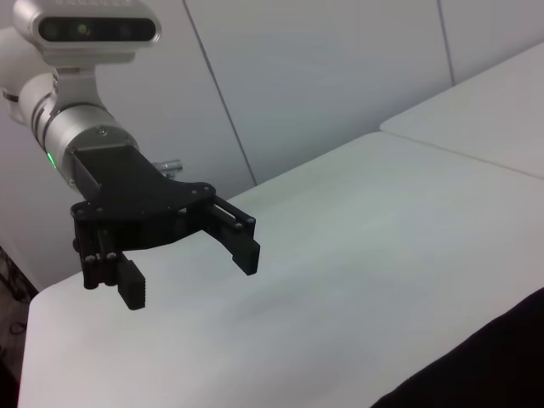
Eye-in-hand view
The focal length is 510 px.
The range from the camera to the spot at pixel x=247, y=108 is 32.9 in.
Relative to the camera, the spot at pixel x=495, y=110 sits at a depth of 30.0 in.
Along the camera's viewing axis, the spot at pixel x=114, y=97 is 30.4 in out.
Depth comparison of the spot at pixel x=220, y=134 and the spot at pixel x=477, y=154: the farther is the spot at pixel x=220, y=134.
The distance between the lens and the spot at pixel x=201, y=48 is 30.9 in.
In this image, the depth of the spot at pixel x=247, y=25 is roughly 31.1 in.
